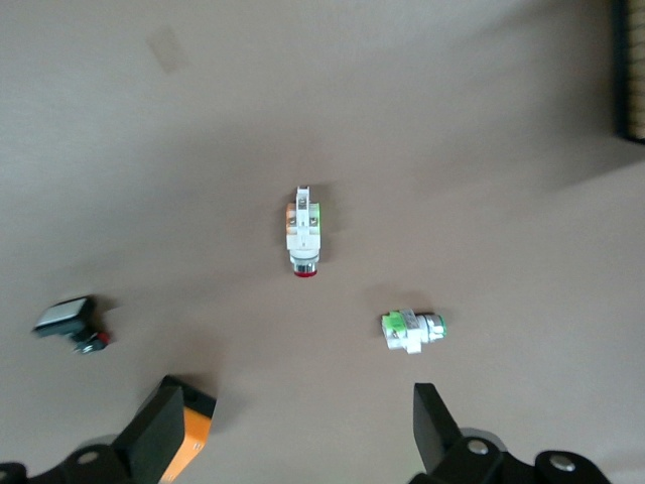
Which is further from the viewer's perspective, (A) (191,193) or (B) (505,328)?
(B) (505,328)

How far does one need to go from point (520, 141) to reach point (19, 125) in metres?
0.437

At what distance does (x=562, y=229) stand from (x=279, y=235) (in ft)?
0.939

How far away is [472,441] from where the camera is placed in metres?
0.108

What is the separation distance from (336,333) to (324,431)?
16.0cm

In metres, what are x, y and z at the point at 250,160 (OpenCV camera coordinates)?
(-0.067, -0.077, 0.350)

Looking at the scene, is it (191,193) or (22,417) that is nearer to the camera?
(191,193)

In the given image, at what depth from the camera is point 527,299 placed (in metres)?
0.429

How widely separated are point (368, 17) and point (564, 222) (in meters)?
0.273

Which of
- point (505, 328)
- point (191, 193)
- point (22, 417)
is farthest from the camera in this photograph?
point (22, 417)

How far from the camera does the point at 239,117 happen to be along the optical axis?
1.094 ft

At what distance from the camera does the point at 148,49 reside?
0.308 meters

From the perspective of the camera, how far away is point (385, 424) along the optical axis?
0.506 metres

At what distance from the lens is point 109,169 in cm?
34.8

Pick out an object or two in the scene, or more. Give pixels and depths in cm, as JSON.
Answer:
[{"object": "dark-red cap", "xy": [305, 274], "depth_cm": 37.2}, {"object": "red button", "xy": [304, 242], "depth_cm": 35.3}, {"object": "black switch", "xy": [69, 321], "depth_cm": 38.0}]

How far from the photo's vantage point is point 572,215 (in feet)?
1.270

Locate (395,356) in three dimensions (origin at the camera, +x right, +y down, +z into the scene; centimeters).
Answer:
(8.2, 12.9, 45.6)

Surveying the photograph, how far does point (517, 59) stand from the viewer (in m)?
0.323
